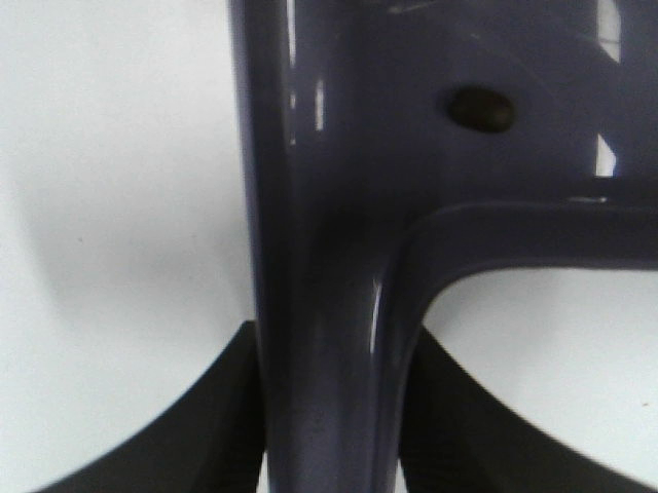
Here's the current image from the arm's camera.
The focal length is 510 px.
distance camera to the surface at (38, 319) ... 4.6 inches
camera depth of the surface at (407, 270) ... 4.3 inches
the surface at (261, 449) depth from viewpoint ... 4.2 inches
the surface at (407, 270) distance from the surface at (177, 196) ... 2.0 inches
